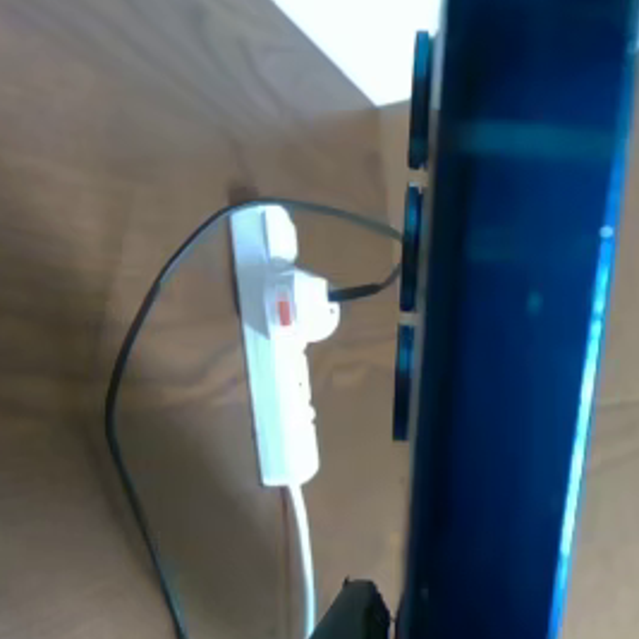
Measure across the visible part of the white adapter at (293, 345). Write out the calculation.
Actual size ~ 20.3 cm
Edge pixels: (276, 206), (311, 479)
Size in the image = sqrt((311 - 276)**2 + (479 - 206)**2) = 275 px
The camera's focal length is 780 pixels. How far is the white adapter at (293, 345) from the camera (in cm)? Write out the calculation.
Depth = focal length * actual size / size in the image = 780 * 20.3 / 275 = 57.6 cm
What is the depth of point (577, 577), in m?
0.940
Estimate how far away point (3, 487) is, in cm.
32.7
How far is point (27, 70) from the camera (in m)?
0.372
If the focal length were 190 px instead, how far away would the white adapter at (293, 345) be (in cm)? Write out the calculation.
Depth = focal length * actual size / size in the image = 190 * 20.3 / 275 = 14.0 cm
